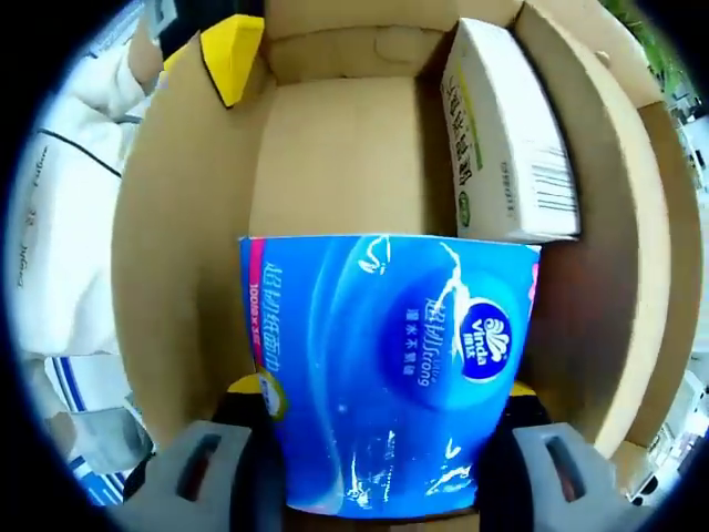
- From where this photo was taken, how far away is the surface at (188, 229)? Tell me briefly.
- Somewhere near 74 mm.
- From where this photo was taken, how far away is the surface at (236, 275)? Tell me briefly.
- Somewhere near 114 mm.
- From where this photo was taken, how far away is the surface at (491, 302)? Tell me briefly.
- Somewhere near 54 mm.
